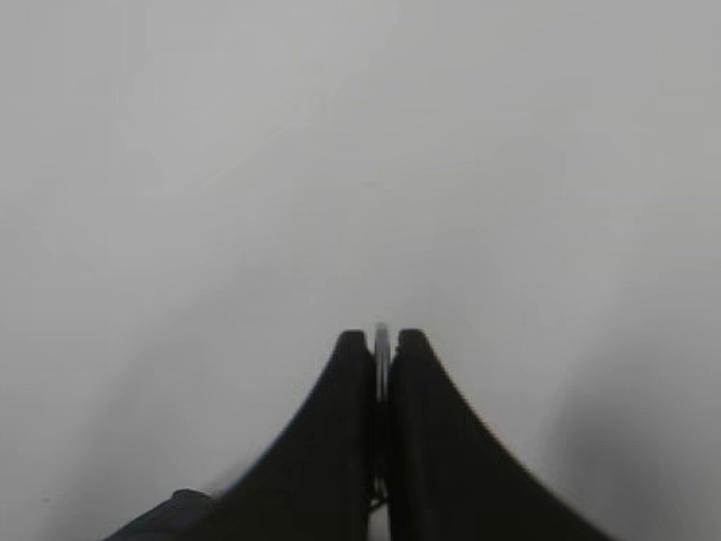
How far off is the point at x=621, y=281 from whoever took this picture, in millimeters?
234
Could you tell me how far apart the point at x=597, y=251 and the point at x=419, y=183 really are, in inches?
2.8
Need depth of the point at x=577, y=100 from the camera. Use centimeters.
26.5
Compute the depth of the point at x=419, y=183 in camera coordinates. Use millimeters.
273
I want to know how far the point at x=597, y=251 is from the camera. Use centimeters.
24.1
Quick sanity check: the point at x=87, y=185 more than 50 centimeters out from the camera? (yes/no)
no
